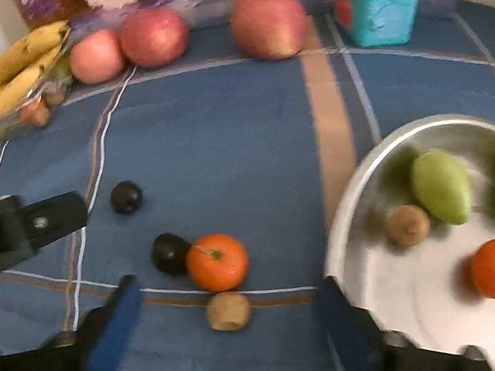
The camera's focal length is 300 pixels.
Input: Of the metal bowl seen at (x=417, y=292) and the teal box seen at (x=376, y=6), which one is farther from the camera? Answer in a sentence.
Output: The farther one is the teal box.
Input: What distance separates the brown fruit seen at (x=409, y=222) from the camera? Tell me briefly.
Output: Roughly 6 inches.
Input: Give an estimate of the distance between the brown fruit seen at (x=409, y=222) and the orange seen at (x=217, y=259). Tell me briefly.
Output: Best guess: 4 inches.
